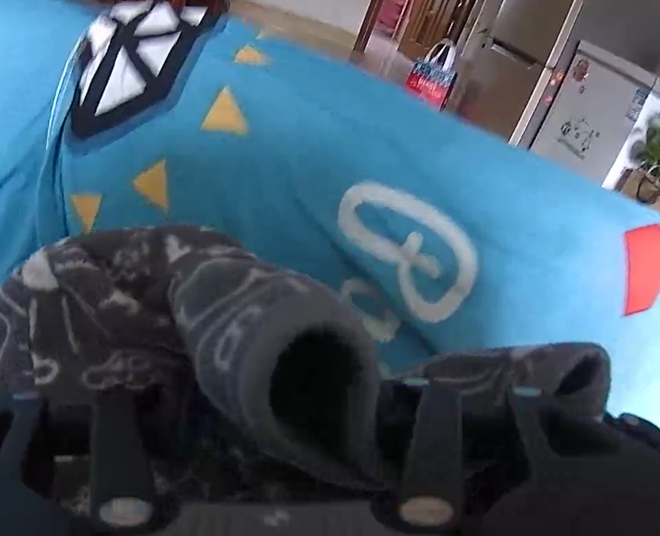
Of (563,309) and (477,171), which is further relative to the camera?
(563,309)

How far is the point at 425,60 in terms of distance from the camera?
2497 mm

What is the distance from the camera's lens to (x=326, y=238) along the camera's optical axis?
0.232m

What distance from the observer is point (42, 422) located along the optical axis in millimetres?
78

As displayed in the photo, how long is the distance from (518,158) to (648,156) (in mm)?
1472

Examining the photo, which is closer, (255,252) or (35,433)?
(35,433)

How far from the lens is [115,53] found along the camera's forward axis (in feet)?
0.644

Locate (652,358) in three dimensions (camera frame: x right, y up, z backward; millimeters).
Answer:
(227, -65, -302)

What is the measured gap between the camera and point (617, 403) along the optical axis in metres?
0.307

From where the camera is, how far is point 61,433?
84 millimetres

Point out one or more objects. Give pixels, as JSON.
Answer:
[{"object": "gray patterned cloth", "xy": [142, 319]}]

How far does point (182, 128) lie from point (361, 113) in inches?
3.22

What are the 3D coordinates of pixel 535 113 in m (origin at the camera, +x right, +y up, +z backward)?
(0.864, 0.624, -1.919)

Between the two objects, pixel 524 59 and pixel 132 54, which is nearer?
pixel 132 54

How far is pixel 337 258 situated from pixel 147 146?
9.9cm

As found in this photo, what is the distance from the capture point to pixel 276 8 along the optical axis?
3.392 m

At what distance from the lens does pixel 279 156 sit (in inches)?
8.64

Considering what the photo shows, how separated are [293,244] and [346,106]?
6.8 centimetres
